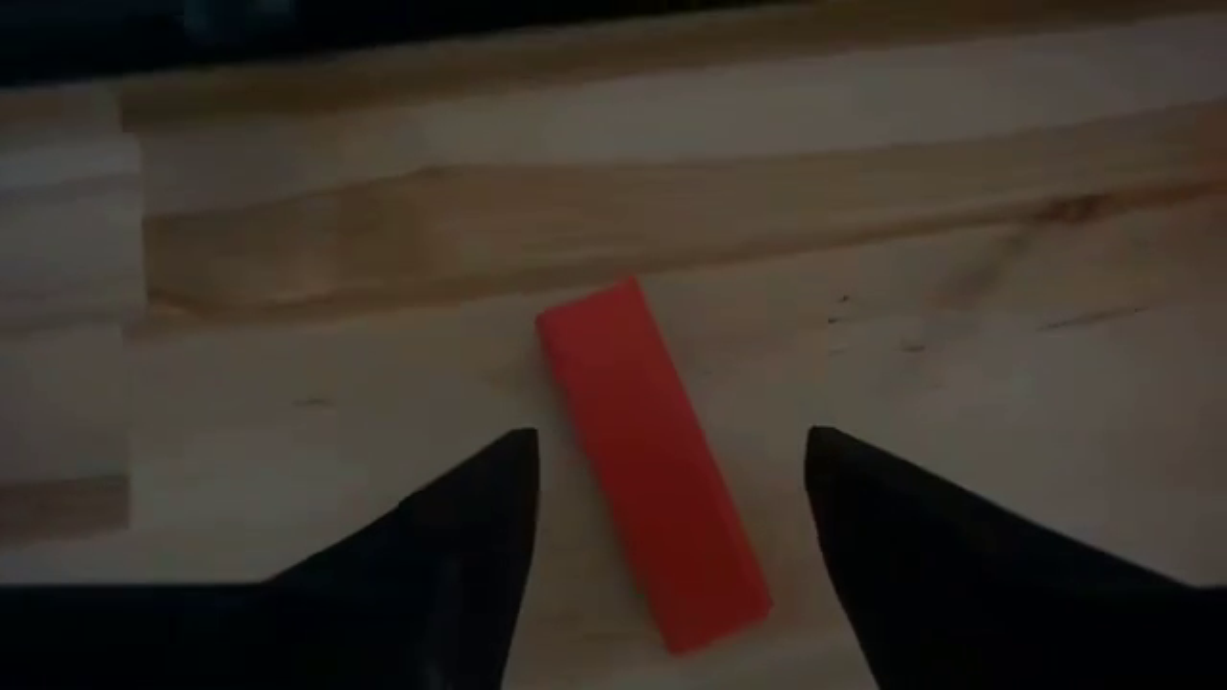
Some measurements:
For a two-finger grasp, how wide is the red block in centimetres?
To fit around the red block, the fingers should spread 2.5 centimeters.
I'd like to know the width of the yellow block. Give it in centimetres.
I'd need a view that shows the yellow block, and this one doesn't.
